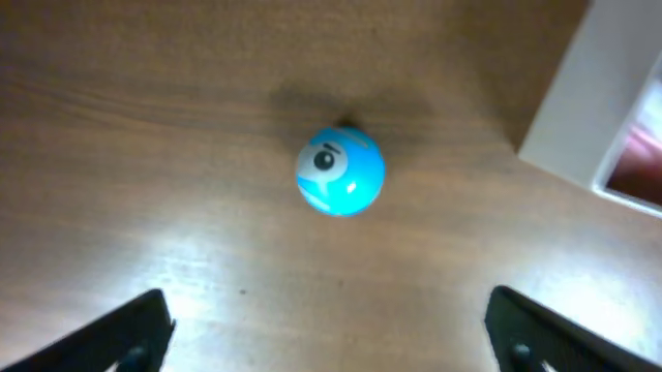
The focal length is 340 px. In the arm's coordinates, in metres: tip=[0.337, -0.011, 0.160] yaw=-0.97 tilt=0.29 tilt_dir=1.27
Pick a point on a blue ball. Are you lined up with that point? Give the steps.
Blue ball: at (341, 166)
Where the gripper would land: (365, 197)
Offset right in the picture ≈ -0.014 m
Offset up in the picture ≈ 0.020 m
Picture right, in the arm's axes = (cos(yaw), sin(yaw)) = (cos(-0.97), sin(-0.97)) = (0.565, -0.825)
Picture up, in the arm's axes = (-sin(yaw), cos(yaw)) = (0.825, 0.565)
Move = offset right * picture right + offset up * picture up = -0.014 * (0.565, -0.825) + 0.020 * (0.825, 0.565) = (0.009, 0.023) m
Goal = tip + move = (0.337, -0.011) + (0.009, 0.023) = (0.346, 0.012) m
Length of the move = sqrt(0.009^2 + 0.023^2) = 0.025 m
Lined up (within 0.02 m)? 0.025 >= 0.02, so no
